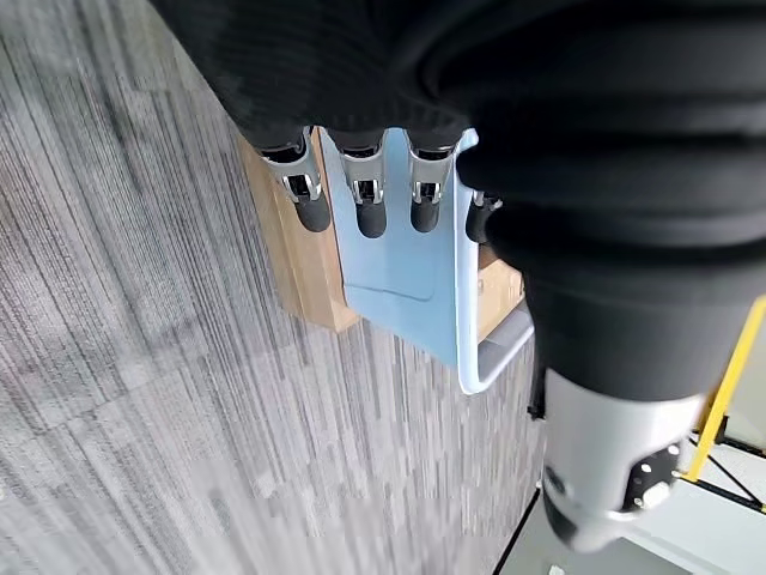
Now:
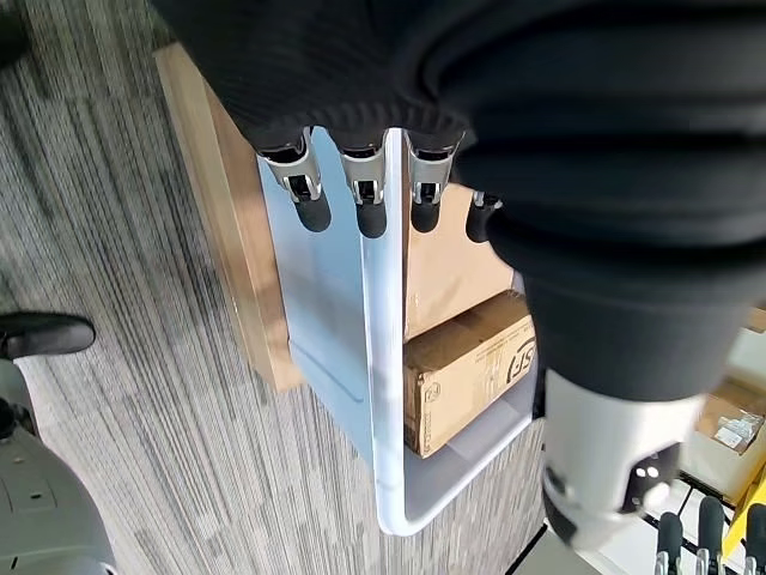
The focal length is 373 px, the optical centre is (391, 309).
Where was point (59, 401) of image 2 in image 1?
[148, 362]
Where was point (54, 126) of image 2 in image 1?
[142, 113]
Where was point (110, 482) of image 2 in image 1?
[189, 440]
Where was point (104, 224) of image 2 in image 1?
[181, 198]
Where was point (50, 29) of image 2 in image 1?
[139, 31]
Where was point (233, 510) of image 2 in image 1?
[286, 470]
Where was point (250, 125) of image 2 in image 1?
on the gripper
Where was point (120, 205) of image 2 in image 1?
[192, 181]
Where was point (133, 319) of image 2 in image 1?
[204, 284]
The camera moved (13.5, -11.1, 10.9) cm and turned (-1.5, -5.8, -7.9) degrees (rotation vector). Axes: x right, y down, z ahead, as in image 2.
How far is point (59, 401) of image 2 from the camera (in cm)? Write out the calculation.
In image 1: (148, 362)
Lens distortion: small
Without the rotation = (148, 362) rotated by (1.5, 5.8, 7.9) degrees = (195, 320)
Parallax in x = 195 - 59 = 136 px
Pixels from centre = 195 - 391 = -196 px
Depth = (focal length * move right - pixels from centre * move ahead) / parallax = (373 * 13.5 - (-196) * 10.9) / 136 = (5035.5 - (-2136.4)) / 136 = 7171.9 / 136 = 52.7 cm
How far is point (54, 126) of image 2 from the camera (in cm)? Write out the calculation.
In image 1: (142, 113)
Lens distortion: small
Without the rotation = (142, 113) rotated by (1.5, 5.8, 7.9) degrees = (218, 83)
Parallax in x = 218 - 54 = 164 px
Pixels from centre = 218 - 391 = -173 px
Depth = (focal length * move right - pixels from centre * move ahead) / parallax = (373 * 13.5 - (-173) * 10.9) / 164 = (5035.5 - (-1885.7)) / 164 = 6921.2 / 164 = 42.2 cm
